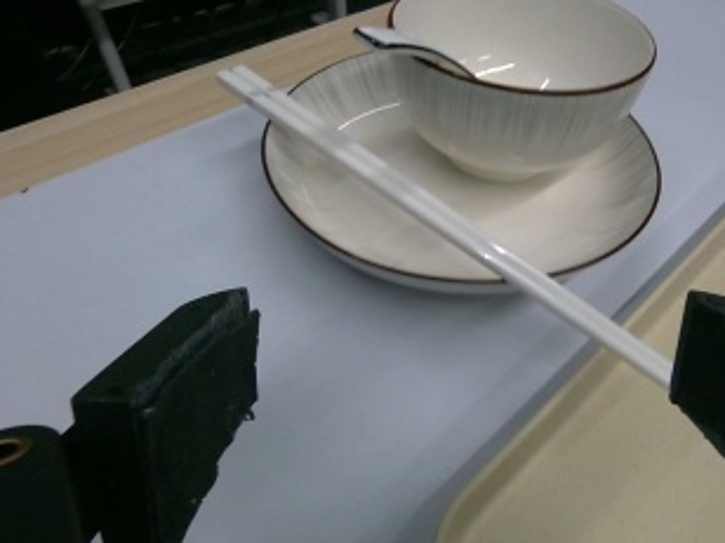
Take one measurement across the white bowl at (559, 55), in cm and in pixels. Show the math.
Physical span ~ 9.4 cm
Edges: (401, 90), (639, 90)
Span in pixels = 639 - 401 = 238 px
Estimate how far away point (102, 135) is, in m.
0.31
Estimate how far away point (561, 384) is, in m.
0.20
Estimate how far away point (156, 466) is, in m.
0.06
